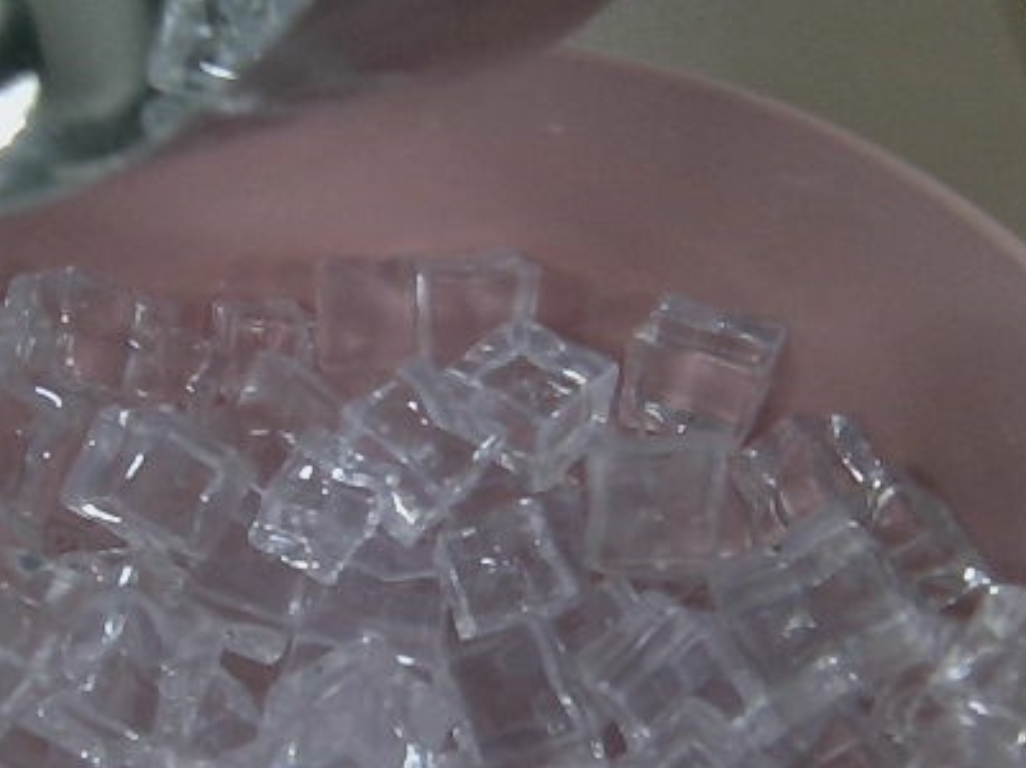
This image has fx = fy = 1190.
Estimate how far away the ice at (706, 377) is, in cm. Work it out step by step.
Actual span ≈ 2.6 cm
Edges: (628, 355), (766, 394)
Apparent span = √((766 - 628)² + (394 - 355)²) = 143 px
Depth = focal length × actual span / apparent span = 1190 × 2.6 / 143 = 21.6 cm
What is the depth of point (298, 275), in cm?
24.1
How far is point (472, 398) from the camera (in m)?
0.219
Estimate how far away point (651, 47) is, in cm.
40.9
